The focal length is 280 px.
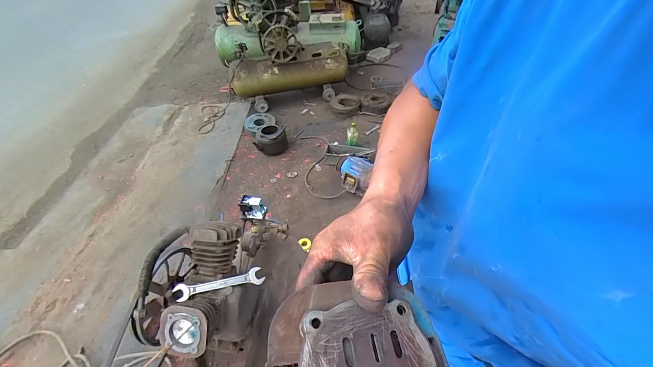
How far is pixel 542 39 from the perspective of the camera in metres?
0.201

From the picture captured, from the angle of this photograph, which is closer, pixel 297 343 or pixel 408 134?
pixel 297 343

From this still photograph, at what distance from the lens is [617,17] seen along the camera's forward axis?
0.160 metres

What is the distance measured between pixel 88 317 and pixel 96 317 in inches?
1.52

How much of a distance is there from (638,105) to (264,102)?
2717 mm

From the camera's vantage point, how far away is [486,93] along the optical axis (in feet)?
0.826

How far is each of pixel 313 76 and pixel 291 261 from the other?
1962 mm

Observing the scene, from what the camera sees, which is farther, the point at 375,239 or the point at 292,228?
the point at 292,228

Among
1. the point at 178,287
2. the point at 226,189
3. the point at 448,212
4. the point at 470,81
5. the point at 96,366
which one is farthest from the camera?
the point at 226,189

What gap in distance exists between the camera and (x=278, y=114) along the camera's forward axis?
2.548 metres

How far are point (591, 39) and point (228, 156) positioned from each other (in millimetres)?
2233

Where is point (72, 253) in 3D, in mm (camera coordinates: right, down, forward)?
(-1583, 439, 1756)

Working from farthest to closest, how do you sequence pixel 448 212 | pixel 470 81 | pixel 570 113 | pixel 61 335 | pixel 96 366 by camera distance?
pixel 61 335 > pixel 96 366 > pixel 448 212 > pixel 470 81 > pixel 570 113

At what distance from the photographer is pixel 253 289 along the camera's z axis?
0.826 m

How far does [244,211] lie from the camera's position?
1016 mm

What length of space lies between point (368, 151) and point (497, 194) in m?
1.744

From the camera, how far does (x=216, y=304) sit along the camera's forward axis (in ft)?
2.311

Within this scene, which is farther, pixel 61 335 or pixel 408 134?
pixel 61 335

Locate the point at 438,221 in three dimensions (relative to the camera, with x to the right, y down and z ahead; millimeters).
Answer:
(133, 46, 336)

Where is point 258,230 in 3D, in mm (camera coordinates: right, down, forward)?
(-251, 175, 1039)

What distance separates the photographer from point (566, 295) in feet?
0.640

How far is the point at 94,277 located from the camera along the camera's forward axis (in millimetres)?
1573

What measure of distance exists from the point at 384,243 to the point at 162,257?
2.497 feet
